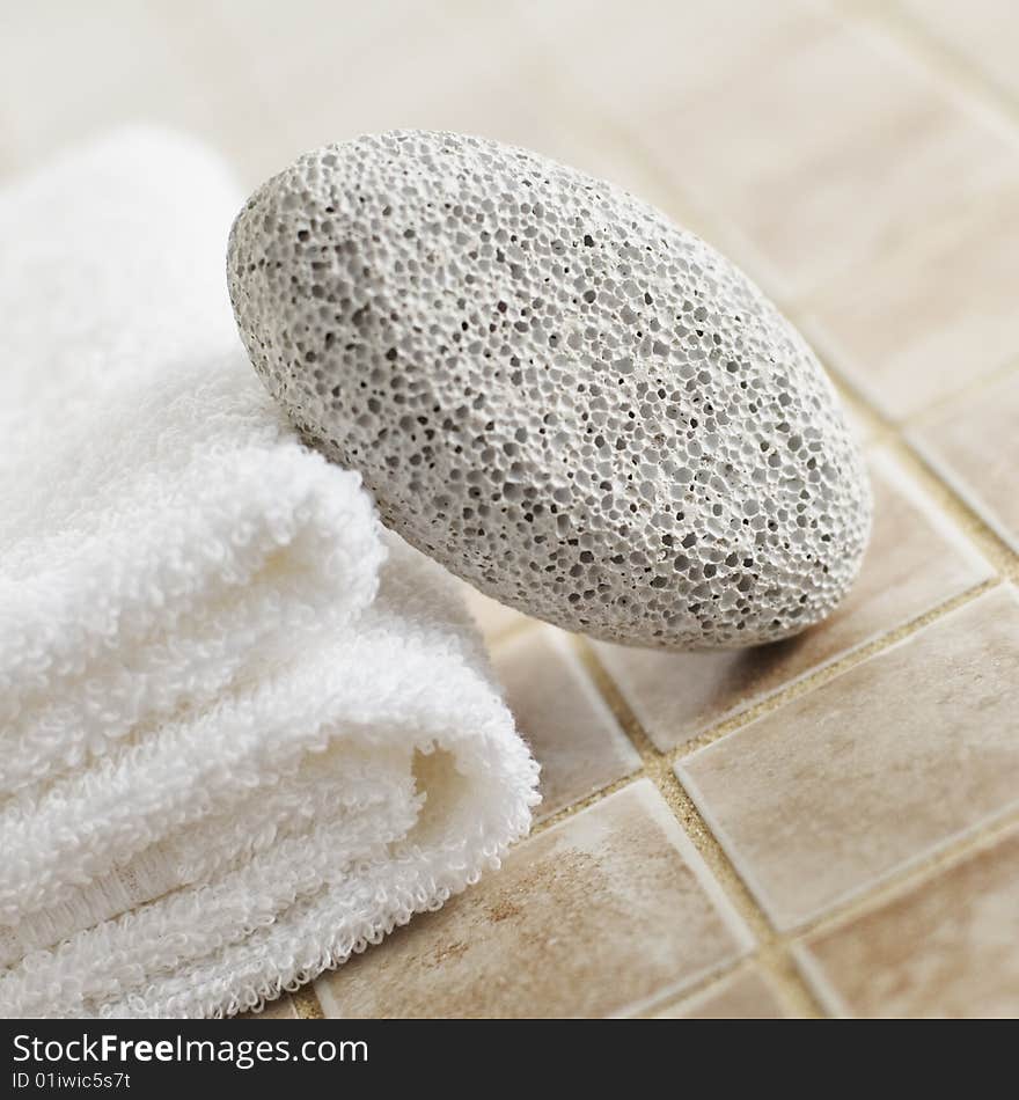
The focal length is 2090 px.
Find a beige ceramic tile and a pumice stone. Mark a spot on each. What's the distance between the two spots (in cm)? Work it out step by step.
Beige ceramic tile: at (556, 929), depth ~ 26.7 cm
Pumice stone: at (552, 391), depth ~ 26.2 cm
Difference across the image ~ 6.8 cm
Depth difference = 26.7 - 26.2 = 0.5 cm
Distance = sqrt(difference across the image**2 + depth difference**2) = sqrt(6.8**2 + 0.5**2) = 6.8 cm
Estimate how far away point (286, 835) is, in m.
0.27
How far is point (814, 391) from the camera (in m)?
0.28
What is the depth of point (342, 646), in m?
0.26
